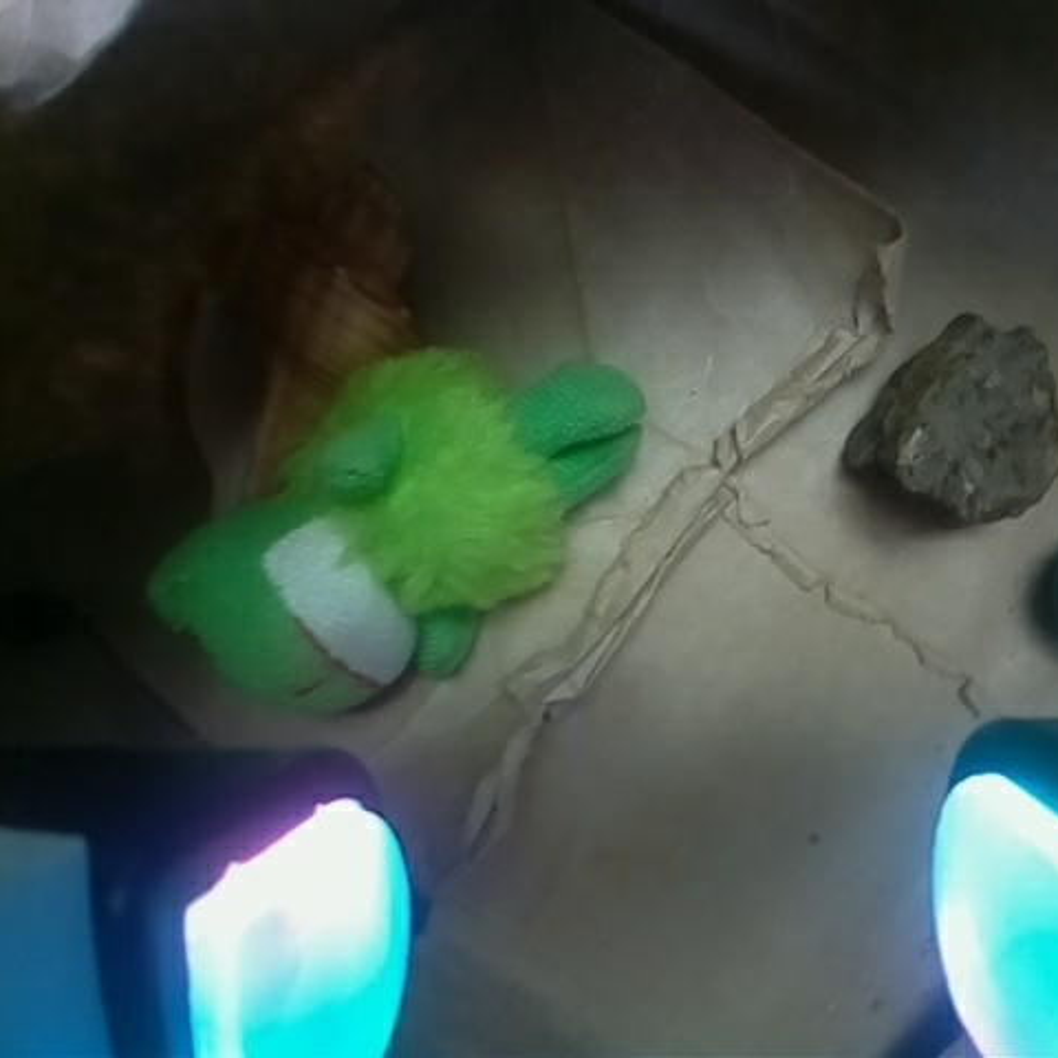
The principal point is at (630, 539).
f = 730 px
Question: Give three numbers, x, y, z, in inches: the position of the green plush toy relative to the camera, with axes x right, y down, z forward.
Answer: -1.2, -0.2, 4.0

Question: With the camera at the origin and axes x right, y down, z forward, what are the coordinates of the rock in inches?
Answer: 2.1, -0.7, 4.5

